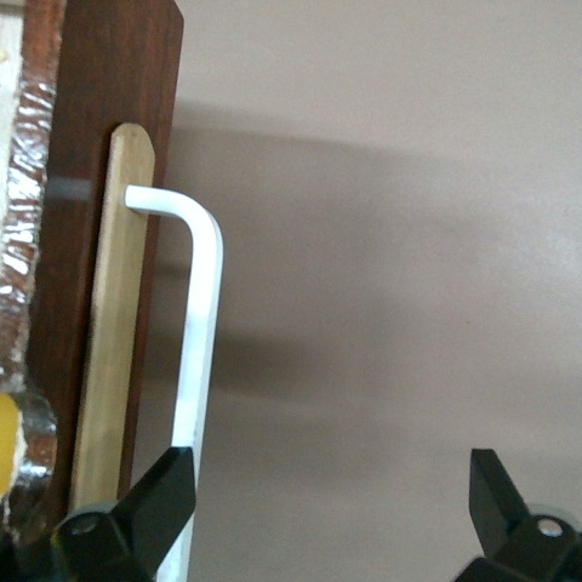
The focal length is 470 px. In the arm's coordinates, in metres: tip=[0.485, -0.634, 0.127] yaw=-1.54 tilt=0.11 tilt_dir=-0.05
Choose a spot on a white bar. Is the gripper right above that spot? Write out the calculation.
White bar: at (143, 199)
Where the gripper would land: (344, 397)
Gap right in the picture ~ -0.058 m
Gap up in the picture ~ 0.095 m
Picture right, in the arm's axes = (cos(yaw), sin(yaw)) = (cos(-1.54), sin(-1.54)) = (0.031, -1.000)
Picture up, in the arm's axes = (-sin(yaw), cos(yaw)) = (1.000, 0.031)
Move = gap right * picture right + gap up * picture up = -0.058 * (0.031, -1.000) + 0.095 * (1.000, 0.031) = (0.093, 0.061) m
Goal = tip + move = (0.485, -0.634) + (0.093, 0.061) = (0.578, -0.573) m
Distance to move = sqrt(0.093**2 + 0.061**2) = 0.111 m
Lined up (within 0.02 m)? 0.111 >= 0.02, so no
